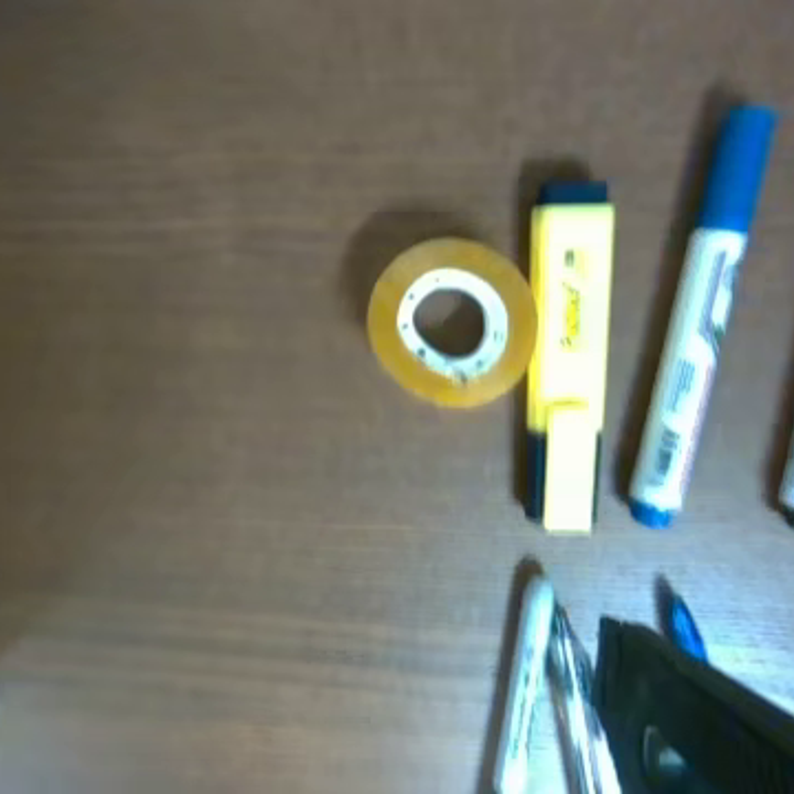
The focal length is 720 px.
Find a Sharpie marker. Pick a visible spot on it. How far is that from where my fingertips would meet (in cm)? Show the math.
Where the fingertips would meet: at (298, 657), depth ~ 9.5 cm
Sharpie marker: at (744, 140), depth ~ 22.5 cm
Forward = object depth - fingertip depth = 22.5 - 9.5 = 13.0 cm
Right of the fingertips ~ 14.1 cm
Down from the fingertips ~ -11.6 cm
Straight-line distance = sqrt(forward**2 + right**2 + down**2) = sqrt(13.0**2 + 14.1**2 + (-11.6)**2) = 22.4 cm
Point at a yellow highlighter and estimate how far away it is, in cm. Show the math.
Location: (574, 212)
Edges: (564, 532), (574, 184)
Size in the image = sqrt((574 - 564)**2 + (532 - 184)**2) = 348 px
Physical size ~ 11.7 cm
Depth = focal length * physical size / size in the image = 720 * 11.7 / 348 = 24.2 cm
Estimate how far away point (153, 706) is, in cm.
28.6
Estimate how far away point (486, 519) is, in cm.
26.5
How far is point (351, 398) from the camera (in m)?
0.262
